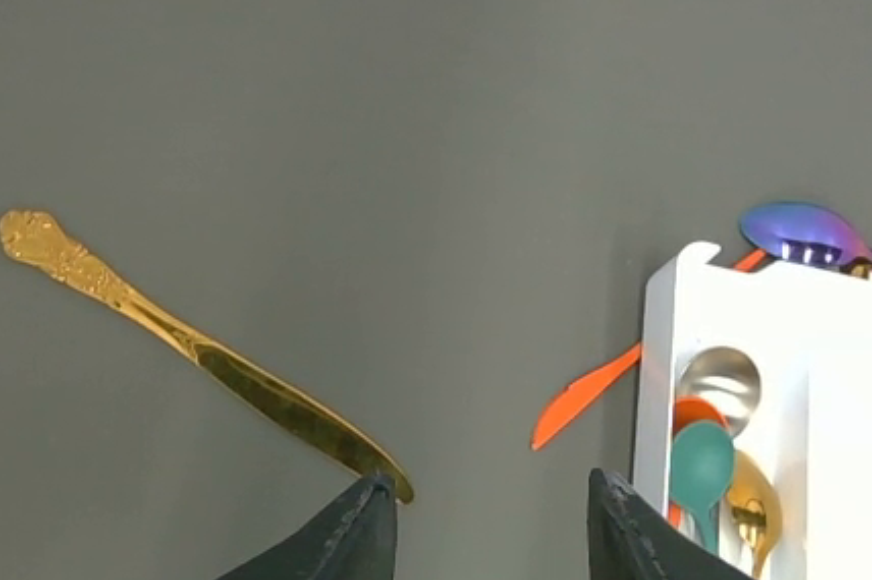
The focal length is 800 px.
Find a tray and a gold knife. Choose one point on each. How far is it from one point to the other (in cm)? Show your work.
Tray: at (860, 448), depth ≈ 43.9 cm
Gold knife: at (188, 346), depth ≈ 37.0 cm
Gap in the image plane ≈ 35.1 cm
Depth gap = 43.9 - 37.0 = 6.9 cm
Total distance = √(gap in the image plane² + depth gap²) = √(35.1² + 6.9²) = 35.8 cm
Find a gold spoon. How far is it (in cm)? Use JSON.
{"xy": [748, 509], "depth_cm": 40.4}
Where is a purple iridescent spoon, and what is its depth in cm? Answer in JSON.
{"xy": [809, 230], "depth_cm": 47.0}
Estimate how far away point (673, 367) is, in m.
0.39
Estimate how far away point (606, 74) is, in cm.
47.0
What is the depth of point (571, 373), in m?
0.41
